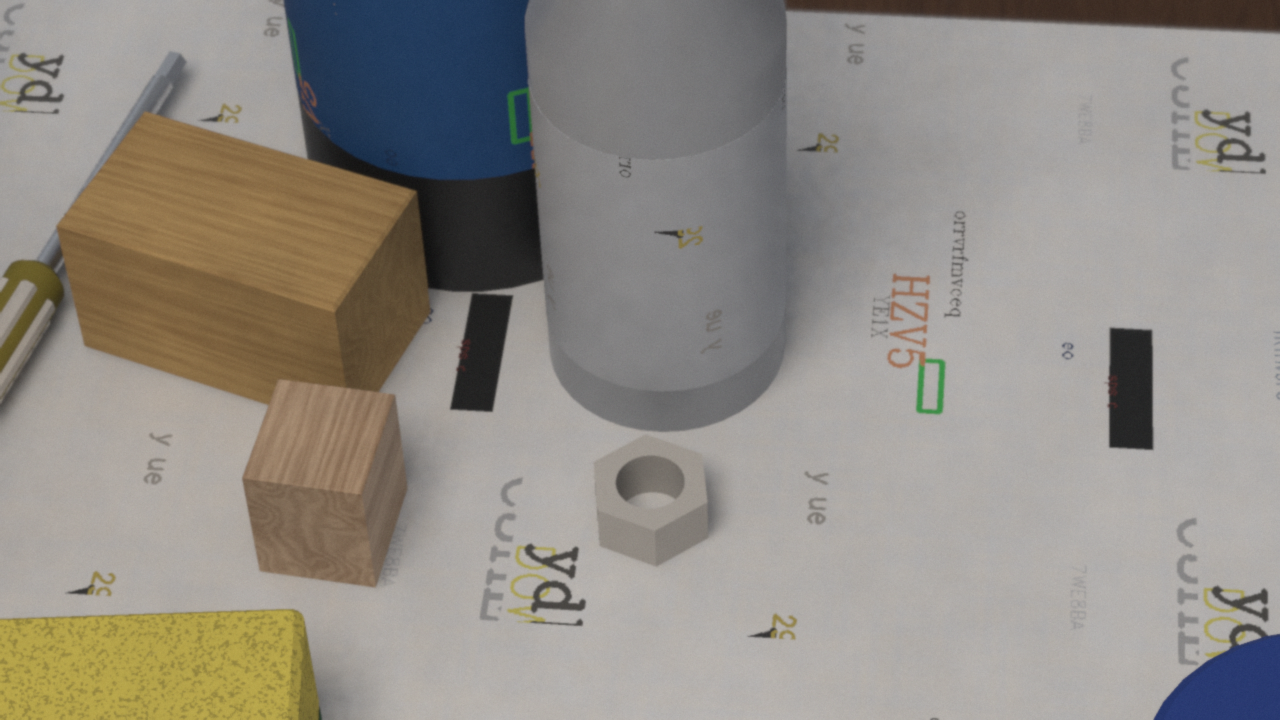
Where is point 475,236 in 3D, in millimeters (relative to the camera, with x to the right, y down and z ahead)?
(-41, -31, 794)

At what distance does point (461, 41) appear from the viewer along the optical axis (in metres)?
0.746

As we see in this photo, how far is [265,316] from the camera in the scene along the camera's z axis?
0.759 metres

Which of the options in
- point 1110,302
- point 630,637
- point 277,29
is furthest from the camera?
point 277,29

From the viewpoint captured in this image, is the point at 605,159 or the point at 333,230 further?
the point at 333,230

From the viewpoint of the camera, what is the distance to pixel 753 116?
2.331ft

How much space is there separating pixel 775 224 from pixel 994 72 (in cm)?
13.6

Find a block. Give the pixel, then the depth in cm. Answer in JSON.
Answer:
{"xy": [326, 482], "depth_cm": 72.3}

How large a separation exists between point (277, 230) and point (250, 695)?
134mm

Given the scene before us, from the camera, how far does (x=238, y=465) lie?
773mm

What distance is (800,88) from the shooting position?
856mm

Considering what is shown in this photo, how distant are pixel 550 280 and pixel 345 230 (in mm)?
50

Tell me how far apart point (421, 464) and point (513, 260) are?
63mm

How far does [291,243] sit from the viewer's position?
29.94 inches

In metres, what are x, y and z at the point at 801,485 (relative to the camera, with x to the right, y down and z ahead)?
(0.039, 0.030, 0.763)

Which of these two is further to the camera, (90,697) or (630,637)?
(630,637)

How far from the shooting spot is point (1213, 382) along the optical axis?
78.1 cm

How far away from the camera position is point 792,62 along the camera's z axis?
0.863m
